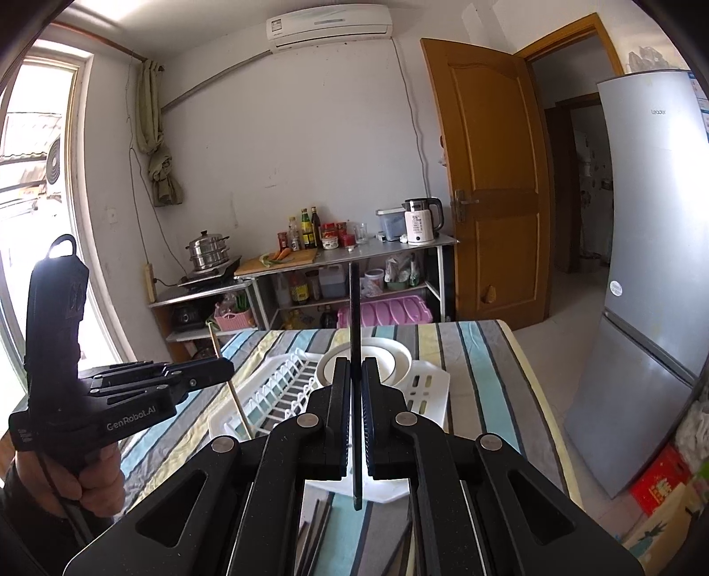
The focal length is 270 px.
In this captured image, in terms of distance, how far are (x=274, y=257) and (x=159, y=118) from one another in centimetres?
138.2

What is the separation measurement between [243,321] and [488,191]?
5.192 feet

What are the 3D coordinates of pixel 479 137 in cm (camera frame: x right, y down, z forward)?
(72.1, -90.8, 123.0)

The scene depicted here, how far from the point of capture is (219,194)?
1627 millimetres

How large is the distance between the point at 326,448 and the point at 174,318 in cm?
187.7

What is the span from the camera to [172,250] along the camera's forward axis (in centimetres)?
163.6

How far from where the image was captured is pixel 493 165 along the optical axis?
1294mm

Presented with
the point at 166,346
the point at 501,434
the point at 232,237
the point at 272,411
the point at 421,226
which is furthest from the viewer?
the point at 232,237

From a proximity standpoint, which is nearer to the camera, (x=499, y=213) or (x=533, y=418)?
(x=533, y=418)

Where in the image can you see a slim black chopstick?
(354,311)

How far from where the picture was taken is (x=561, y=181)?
208.1cm

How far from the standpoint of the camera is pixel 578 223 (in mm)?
2239

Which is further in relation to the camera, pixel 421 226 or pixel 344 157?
pixel 344 157

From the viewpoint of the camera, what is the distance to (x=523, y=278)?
1.579 m

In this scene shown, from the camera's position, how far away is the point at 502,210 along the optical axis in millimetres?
1399

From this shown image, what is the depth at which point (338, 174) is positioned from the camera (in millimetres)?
1632

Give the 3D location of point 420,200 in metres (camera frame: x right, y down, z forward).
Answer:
(0.349, -0.497, 1.305)

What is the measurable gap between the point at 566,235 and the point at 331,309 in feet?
8.738
